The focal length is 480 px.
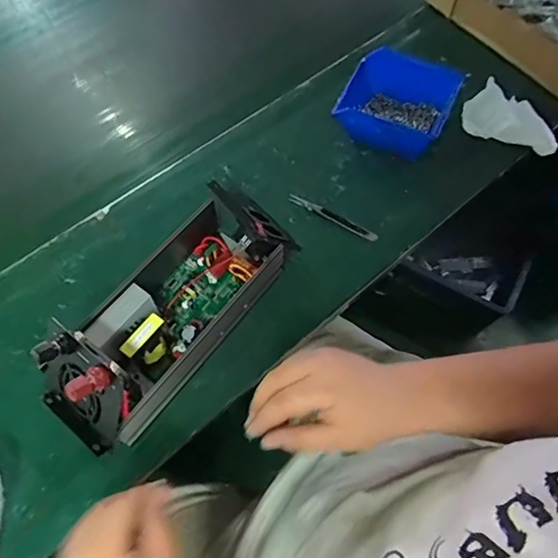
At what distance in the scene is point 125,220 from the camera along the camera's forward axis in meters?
0.574

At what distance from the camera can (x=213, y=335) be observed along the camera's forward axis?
0.489 m

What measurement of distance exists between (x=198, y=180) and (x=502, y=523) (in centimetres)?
48.0

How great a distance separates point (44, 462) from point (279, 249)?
30.7 cm

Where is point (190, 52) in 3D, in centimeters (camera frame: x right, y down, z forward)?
(-37.5, -95.6, 203.1)

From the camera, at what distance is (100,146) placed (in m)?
2.068

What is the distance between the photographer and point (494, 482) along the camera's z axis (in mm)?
325

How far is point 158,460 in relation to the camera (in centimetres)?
45.6

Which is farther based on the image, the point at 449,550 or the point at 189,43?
the point at 189,43

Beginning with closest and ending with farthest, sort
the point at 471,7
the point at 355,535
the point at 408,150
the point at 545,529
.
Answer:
the point at 545,529, the point at 355,535, the point at 408,150, the point at 471,7

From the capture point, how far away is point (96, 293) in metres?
0.523

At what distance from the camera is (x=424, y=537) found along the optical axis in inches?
13.19

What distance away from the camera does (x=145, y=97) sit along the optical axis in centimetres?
227.0

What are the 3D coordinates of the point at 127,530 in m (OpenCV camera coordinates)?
(-0.103, 0.171, 0.325)

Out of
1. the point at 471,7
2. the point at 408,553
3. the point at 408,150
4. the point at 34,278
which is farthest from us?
the point at 471,7

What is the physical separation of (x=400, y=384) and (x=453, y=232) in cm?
94.5

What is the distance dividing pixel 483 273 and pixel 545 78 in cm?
77.6

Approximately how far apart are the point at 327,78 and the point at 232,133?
6.78 inches

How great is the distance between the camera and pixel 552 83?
2.175ft

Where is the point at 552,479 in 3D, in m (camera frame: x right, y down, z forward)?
(0.161, 0.118, 0.285)

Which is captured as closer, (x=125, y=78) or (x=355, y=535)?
(x=355, y=535)

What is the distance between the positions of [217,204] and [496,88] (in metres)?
0.437

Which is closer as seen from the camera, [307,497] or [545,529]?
[545,529]
